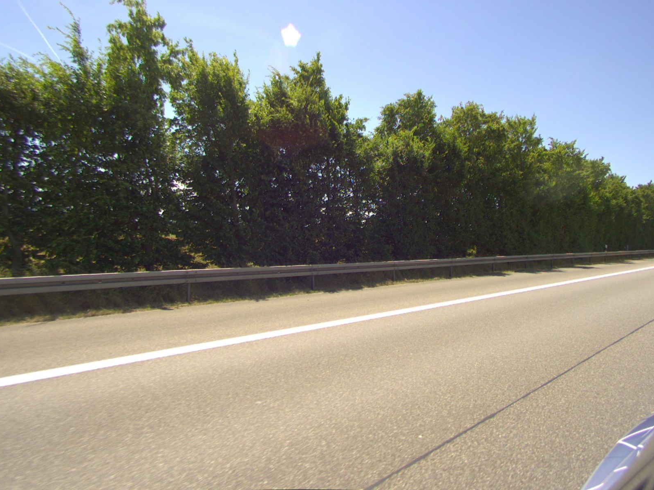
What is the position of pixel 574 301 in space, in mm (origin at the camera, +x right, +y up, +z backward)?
(5925, -1307, -10105)

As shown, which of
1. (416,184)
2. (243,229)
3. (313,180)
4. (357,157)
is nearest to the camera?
(243,229)

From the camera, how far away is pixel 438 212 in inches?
812

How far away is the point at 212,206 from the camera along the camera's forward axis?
1310 centimetres

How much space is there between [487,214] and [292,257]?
16.6 meters

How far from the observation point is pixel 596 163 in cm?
4076

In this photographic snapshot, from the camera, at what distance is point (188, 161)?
12.8 m

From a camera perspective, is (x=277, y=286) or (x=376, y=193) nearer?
(x=277, y=286)

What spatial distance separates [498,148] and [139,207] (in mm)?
22328

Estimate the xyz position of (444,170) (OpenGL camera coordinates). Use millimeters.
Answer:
(6049, 3736, -21375)

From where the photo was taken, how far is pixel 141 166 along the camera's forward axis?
36.4 feet

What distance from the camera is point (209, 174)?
13302 mm

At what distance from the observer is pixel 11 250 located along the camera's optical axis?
9.55 metres

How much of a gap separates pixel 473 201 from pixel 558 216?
1239 centimetres

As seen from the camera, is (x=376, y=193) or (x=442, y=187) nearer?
(x=376, y=193)

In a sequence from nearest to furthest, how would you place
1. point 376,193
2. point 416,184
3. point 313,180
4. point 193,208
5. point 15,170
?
point 15,170, point 193,208, point 313,180, point 376,193, point 416,184

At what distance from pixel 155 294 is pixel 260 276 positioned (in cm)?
296

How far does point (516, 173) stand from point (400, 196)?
1130 cm

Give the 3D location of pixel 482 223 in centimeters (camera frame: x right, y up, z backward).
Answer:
(940, 128, -2516)

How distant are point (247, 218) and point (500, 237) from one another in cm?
1876

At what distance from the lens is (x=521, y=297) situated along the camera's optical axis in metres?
10.9

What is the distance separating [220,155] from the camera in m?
14.0
